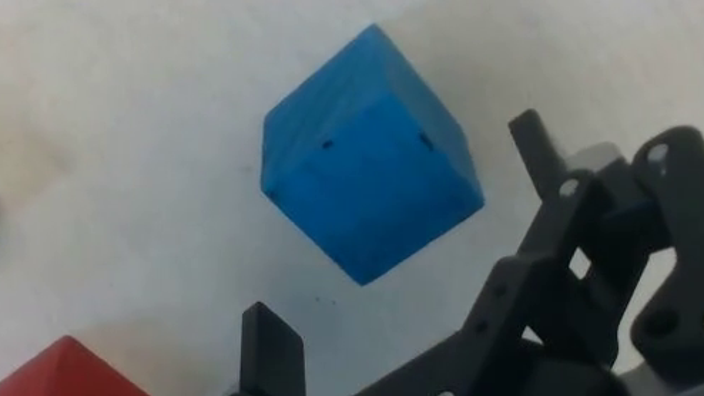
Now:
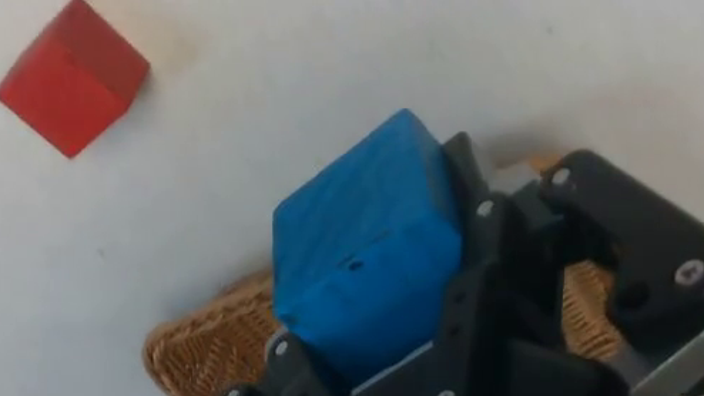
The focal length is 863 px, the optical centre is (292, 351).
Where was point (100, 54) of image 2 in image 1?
out of view
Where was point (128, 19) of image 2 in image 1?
[129, 359]
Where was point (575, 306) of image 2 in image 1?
out of view
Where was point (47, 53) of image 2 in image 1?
out of view
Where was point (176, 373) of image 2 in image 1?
out of view
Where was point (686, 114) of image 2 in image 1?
out of view
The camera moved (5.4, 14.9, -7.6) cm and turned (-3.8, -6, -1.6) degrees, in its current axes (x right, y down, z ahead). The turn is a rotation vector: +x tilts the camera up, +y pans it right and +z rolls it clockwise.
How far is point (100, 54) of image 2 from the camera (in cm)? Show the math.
Match in image 1: out of view, so can't triangulate
Depth by eye: about 43.5 cm
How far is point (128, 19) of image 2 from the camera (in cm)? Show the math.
Match in image 1: (129, 359)
Lens distortion: small
With the camera's turn undone = (129, 359) rotated by (3.8, 6, 1.6) degrees = (222, 299)
Disparity in y = 299 - 19 = 280 px
Pixels from centre = 299 - 351 = -52 px
Depth = (focal length * move down - pixels from centre * move ahead) / disparity = (863 * 14.9 - (-52) * (-7.6)) / 280 = (12858.7 - 395.2) / 280 = 12463.5 / 280 = 44.5 cm
